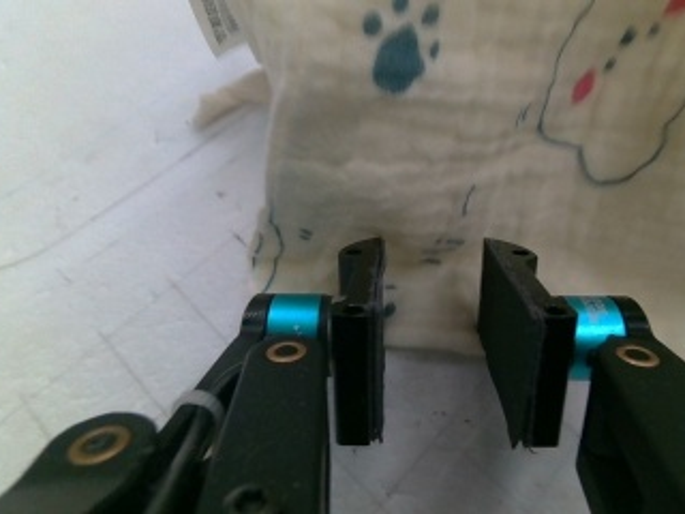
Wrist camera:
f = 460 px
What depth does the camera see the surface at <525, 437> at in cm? 7.1
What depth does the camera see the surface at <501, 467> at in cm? 9.4
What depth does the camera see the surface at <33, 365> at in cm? 11.2
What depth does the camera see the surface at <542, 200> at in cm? 10.0
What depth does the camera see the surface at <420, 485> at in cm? 9.4
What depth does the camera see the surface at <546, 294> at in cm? 7.1
